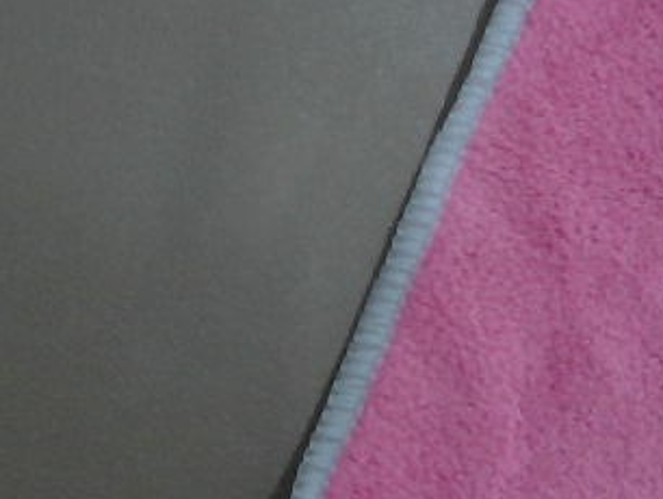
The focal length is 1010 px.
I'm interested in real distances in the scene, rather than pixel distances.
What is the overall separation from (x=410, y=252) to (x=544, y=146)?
3.6cm

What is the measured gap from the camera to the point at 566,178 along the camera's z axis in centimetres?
20.1

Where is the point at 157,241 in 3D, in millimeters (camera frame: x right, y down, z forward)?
(-29, -1, 167)

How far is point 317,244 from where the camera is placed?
18.0cm

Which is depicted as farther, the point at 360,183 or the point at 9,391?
the point at 360,183

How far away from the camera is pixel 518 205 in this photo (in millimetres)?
196

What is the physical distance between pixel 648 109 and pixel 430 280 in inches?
2.46

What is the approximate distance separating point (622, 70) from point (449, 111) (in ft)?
0.135

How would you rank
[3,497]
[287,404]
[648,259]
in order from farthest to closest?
[648,259], [287,404], [3,497]

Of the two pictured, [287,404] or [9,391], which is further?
[287,404]

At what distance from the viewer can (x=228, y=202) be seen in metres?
0.173

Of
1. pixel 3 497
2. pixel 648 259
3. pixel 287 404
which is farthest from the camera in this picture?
pixel 648 259

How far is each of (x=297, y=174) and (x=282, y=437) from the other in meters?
0.046

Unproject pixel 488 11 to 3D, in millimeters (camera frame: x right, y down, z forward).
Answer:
(31, -47, 198)

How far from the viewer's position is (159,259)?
0.167 metres

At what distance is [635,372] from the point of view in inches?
8.15

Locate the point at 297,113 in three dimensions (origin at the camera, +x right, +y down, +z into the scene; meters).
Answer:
(-0.006, -0.024, 0.178)

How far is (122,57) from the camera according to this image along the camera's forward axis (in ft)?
0.539

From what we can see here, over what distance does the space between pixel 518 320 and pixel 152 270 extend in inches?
2.84

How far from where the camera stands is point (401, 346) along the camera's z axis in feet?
0.607

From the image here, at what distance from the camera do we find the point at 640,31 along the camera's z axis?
0.210 m

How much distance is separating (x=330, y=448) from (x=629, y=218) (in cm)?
7.8

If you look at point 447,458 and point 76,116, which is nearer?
point 76,116
